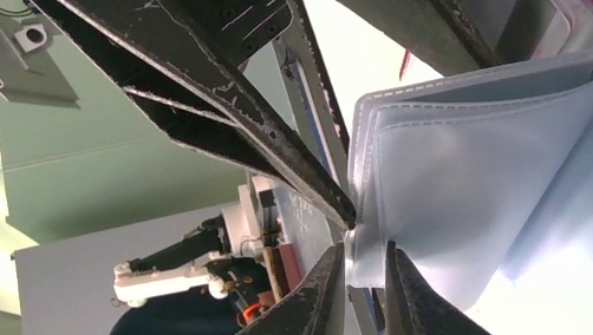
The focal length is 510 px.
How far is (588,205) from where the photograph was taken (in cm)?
11.8

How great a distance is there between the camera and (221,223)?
1.186 metres

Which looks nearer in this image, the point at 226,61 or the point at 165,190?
the point at 226,61

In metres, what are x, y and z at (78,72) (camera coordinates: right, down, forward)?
(-0.598, -0.262, 1.535)

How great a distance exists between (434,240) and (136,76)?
9.7cm

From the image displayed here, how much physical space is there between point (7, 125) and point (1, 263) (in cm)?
91.6

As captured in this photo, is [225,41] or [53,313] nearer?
[225,41]

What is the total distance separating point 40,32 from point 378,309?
2.912 feet

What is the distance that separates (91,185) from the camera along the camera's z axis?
1981 millimetres

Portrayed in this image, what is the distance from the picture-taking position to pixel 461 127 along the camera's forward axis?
0.108m

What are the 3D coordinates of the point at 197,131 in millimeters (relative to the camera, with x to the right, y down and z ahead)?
(-30, -11, 168)

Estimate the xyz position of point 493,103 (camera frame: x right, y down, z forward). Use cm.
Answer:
(4.2, -1.4, 10.4)

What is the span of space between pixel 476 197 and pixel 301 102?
0.346m

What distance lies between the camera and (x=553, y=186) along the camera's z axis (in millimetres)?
129

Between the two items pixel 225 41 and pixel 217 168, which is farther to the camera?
pixel 217 168

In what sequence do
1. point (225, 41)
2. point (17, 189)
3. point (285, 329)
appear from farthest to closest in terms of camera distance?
point (17, 189) → point (225, 41) → point (285, 329)

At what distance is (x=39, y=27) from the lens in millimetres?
997

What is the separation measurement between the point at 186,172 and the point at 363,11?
6.384ft

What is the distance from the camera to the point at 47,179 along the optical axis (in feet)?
6.227

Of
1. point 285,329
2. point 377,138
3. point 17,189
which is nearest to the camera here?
point 285,329

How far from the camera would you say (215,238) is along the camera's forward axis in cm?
117.5

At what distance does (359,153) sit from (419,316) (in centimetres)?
4.2

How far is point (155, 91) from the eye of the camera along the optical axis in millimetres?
153
